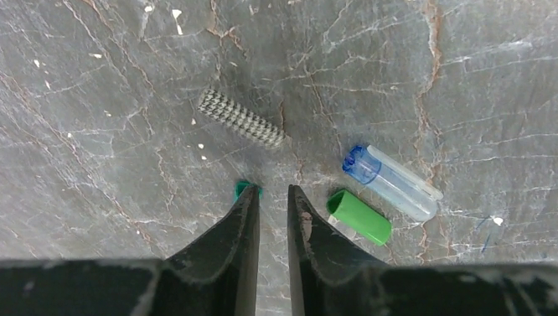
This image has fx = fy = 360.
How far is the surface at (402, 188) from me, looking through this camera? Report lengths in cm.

14.2cm.

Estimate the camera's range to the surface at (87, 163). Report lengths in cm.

19.3cm.

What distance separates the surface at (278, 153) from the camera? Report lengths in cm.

15.6cm.

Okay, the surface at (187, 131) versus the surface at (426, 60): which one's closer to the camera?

The surface at (426, 60).

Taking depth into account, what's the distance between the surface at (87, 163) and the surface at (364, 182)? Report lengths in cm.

14.6cm.

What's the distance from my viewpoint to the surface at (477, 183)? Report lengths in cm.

14.2cm.

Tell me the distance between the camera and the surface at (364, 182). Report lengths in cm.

14.0cm.

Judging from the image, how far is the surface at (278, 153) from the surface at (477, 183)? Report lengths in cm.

8.0cm.

